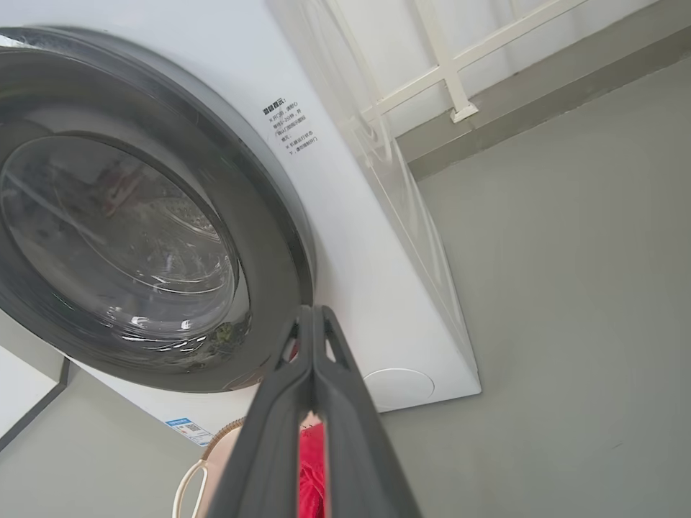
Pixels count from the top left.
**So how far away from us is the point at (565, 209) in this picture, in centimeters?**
Approx. 70.2 centimetres

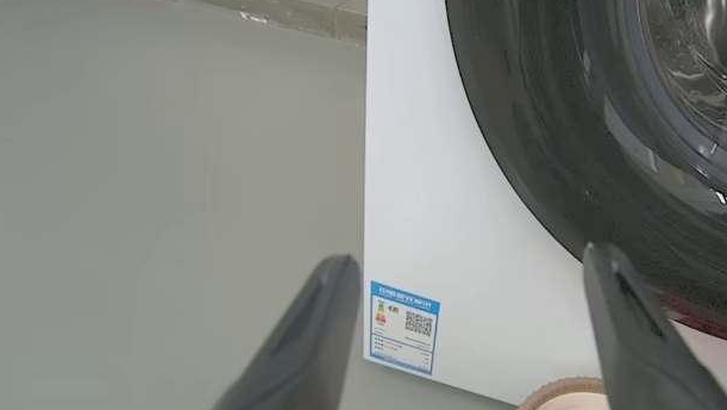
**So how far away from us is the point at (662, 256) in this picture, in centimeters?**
Approx. 33.6 centimetres

